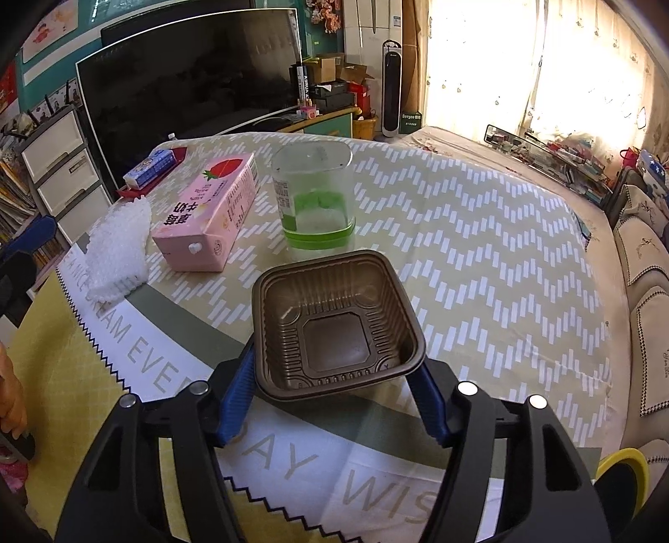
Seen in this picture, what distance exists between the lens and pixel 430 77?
6.175 ft

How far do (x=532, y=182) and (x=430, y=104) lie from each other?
1.35 metres

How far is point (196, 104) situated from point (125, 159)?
0.54m

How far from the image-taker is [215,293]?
0.16 m

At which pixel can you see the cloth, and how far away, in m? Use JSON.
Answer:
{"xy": [482, 259], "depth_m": 0.171}

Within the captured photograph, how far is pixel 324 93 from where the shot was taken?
1.52 metres

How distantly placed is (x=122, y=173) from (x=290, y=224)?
1.54 meters

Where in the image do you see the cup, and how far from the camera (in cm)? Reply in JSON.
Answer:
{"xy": [314, 197], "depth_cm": 13.7}

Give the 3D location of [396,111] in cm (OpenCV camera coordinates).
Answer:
(54.2, -140.1, 190.2)

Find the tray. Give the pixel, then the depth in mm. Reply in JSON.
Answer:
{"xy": [335, 327], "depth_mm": 123}

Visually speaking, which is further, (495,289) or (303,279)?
(495,289)

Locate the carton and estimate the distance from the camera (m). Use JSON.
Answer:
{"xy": [209, 222], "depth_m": 0.155}

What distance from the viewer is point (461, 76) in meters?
1.68

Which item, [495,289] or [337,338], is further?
[495,289]

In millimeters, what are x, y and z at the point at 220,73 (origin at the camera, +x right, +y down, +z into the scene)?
(-699, -1234, 1127)

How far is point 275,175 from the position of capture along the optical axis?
132 millimetres

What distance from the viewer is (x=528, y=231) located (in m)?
0.18

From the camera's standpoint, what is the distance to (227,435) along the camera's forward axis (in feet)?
0.21

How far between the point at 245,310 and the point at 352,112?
81.11 inches

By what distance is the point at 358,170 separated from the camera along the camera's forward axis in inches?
9.40
